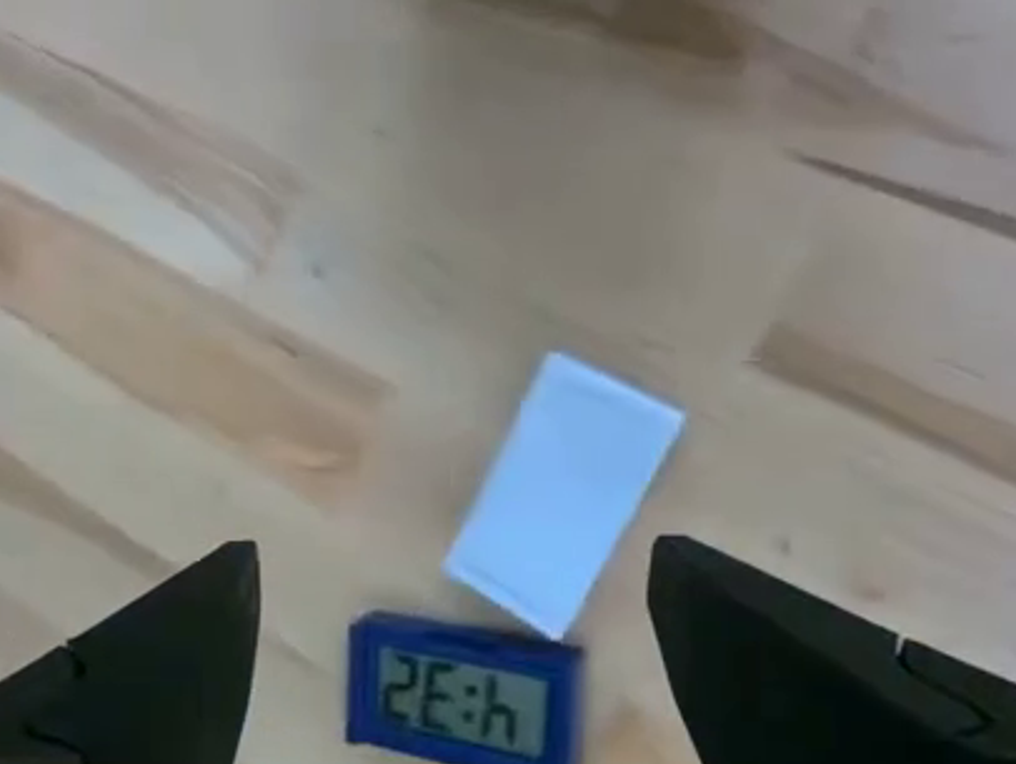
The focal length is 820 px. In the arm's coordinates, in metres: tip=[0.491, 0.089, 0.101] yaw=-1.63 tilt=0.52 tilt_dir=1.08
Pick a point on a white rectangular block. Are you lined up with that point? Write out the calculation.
White rectangular block: at (591, 437)
Where the gripper would land: (624, 481)
Gap right in the image ≈ -0.008 m
Gap up in the image ≈ 0.010 m
Image right, in the arm's axes = (cos(yaw), sin(yaw)) = (cos(-1.63), sin(-1.63)) = (-0.059, -0.998)
Image up, in the arm's axes = (-sin(yaw), cos(yaw)) = (0.998, -0.059)
Move = gap right × image right + gap up × image up = -0.008 × (-0.059, -0.998) + 0.010 × (0.998, -0.059) = (0.010, 0.007) m
Goal = tip + move = (0.491, 0.089) + (0.010, 0.007) = (0.501, 0.096) m
Distance to move = √(0.010² + 0.007²) = 0.012 m
Lined up (within 0.02 m)? 0.012 < 0.02, so yes
